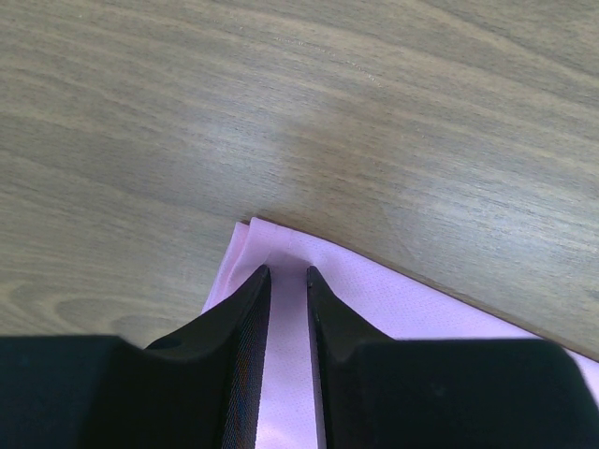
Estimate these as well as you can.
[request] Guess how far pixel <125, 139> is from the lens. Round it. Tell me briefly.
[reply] The camera is 15 centimeters from pixel <125, 139>.
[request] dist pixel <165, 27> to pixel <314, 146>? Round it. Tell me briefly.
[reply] I get 7 centimeters.
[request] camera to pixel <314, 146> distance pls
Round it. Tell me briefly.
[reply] 14 centimeters from the camera.
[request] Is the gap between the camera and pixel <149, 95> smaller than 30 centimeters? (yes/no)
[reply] yes
